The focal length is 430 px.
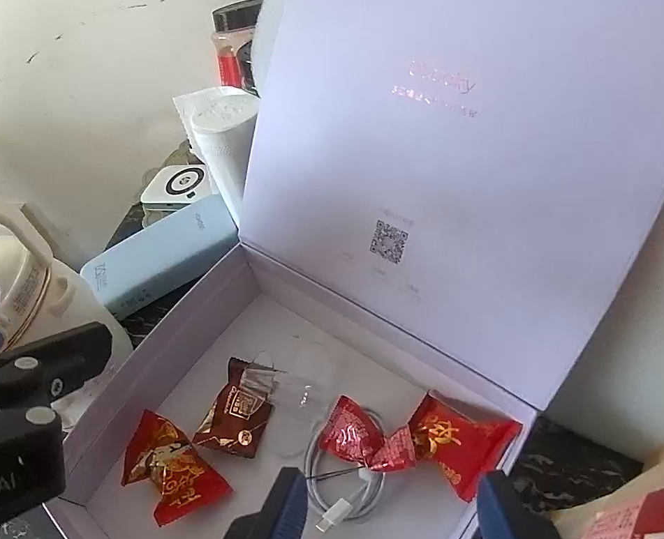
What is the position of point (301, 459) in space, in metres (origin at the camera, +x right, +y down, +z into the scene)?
(-0.020, 0.113, 0.240)

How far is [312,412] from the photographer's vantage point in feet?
0.85

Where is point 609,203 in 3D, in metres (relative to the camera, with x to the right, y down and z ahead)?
(0.110, -0.033, 0.148)

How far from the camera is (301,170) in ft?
0.79

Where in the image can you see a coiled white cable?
[341,480]

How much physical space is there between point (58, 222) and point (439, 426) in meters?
0.79

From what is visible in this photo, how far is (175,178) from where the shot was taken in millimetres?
417

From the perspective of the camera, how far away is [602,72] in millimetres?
136

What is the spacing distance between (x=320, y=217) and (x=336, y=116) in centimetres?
5.8

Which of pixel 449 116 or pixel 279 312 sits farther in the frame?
pixel 279 312

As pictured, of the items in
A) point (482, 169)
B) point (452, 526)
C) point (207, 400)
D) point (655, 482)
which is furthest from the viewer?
point (207, 400)

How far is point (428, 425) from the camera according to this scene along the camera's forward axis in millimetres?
213

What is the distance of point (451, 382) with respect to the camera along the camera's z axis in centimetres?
22.8

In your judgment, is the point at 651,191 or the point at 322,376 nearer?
the point at 651,191

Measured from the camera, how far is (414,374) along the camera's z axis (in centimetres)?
25.2

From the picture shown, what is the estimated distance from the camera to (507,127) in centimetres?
16.7

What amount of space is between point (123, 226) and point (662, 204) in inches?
17.70

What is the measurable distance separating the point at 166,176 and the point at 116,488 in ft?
1.00
